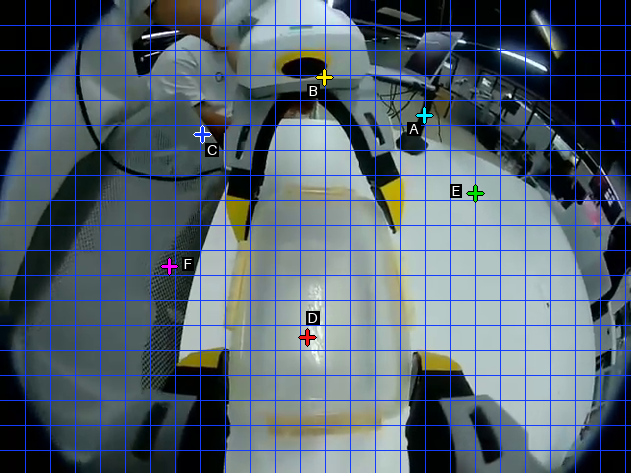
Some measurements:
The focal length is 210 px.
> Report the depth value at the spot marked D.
Approximately 15.7 cm.
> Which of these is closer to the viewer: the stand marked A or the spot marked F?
The spot marked F.
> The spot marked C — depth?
Approximately 25.4 cm.
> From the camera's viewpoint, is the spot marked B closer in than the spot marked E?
Yes.
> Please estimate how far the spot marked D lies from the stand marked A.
Approximately 90.9 cm.
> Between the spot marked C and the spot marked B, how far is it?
Approximately 25.7 cm.
